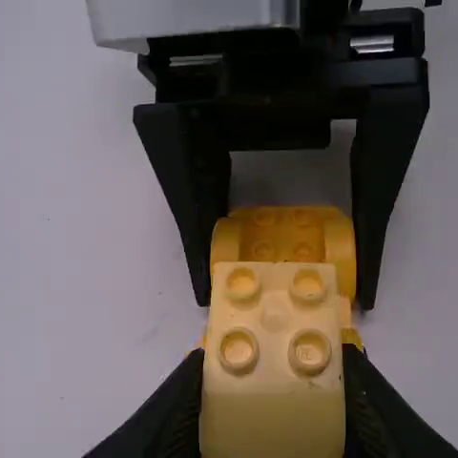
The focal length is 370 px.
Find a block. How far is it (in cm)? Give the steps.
Pixel: (274, 386)
Endpoints: (205, 359), (341, 361)
Span in the image = sqrt((341 - 205)^2 + (361 - 359)^2) = 136 px
Physical span: about 3.1 cm
Depth = focal length * physical span / span in the image = 370 * 3.1 / 136 = 8.4 cm
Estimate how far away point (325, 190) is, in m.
0.189
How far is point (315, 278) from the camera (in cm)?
9.7
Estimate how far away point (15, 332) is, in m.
0.166
